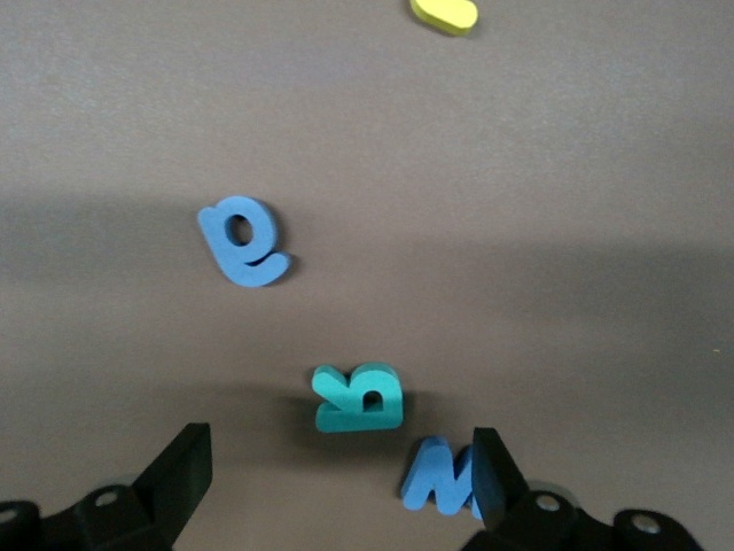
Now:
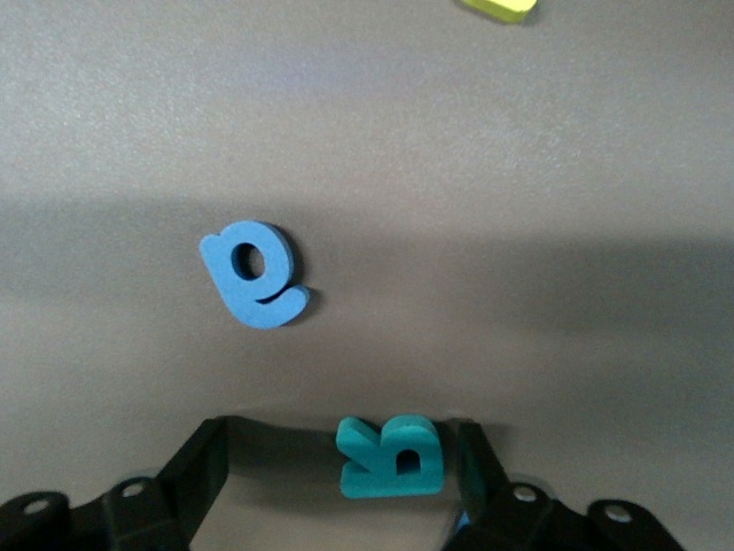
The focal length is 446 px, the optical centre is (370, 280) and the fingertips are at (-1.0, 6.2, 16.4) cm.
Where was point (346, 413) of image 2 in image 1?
[321, 361]
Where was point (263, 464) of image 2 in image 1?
[246, 408]
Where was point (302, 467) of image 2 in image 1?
[282, 409]
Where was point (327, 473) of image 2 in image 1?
[304, 414]
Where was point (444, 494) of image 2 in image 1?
[404, 429]
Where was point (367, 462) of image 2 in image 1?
[338, 402]
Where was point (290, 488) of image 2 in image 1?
[272, 427]
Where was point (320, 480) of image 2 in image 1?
[296, 420]
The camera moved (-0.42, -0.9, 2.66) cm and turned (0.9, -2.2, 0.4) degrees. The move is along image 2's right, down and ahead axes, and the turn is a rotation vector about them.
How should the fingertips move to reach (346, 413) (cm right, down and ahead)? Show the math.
In image 1: (321, 361)
Lens distortion: small
Corrected for the turn = (321, 361) rotated by (-0.9, 2.2, -0.4) degrees = (339, 368)
Disparity in y = 368 − 413 = -45 px
Pixels from centre = 368 − 280 = 88 px
Depth = (focal length × move down − pixels from centre × move ahead) / disparity = (446 × (-0.9) − 88 × 2.66) / (-45) = (-401.4 − 234.08) / (-45) = -635.48 / (-45) = 14.1 cm
Right of the camera = (x − centre x) × depth / focal length = (346 − 370) × 14.1 / 446 = -0.8 cm
Down from the camera = (y − centre y) × depth / focal length = (413 − 280) × 14.1 / 446 = 4.2 cm
From the fingertips = (right, down, depth) − fingertips = (-0.8, 4.2, 14.1) − (-1.0, 6.2, 16.4) = (0.2, -2.0, -2.3) cm
Is that point where the fingertips would close? no
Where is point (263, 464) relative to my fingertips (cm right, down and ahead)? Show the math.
In image 1: (246, 408)
Lens distortion: small
Corrected for the turn = (246, 408) rotated by (-0.9, 2.2, -0.4) degrees = (265, 415)
Disparity in y = 415 − 464 = -49 px
Pixels from centre = 415 − 280 = 135 px
Depth = (focal length × move down − pixels from centre × move ahead) / disparity = (446 × (-0.9) − 135 × 2.66) / (-49) = (-401.4 − 359.1) / (-49) = -760.5 / (-49) = 15.5 cm
Right of the camera = (x − centre x) × depth / focal length = (263 − 370) × 15.5 / 446 = -3.7 cm
Down from the camera = (y − centre y) × depth / focal length = (464 − 280) × 15.5 / 446 = 6.4 cm
From the fingertips = (right, down, depth) − fingertips = (-3.7, 6.4, 15.5) − (-1.0, 6.2, 16.4) = (-2.7, 0.2, -0.9) cm
Is that point where the fingertips would close? maybe
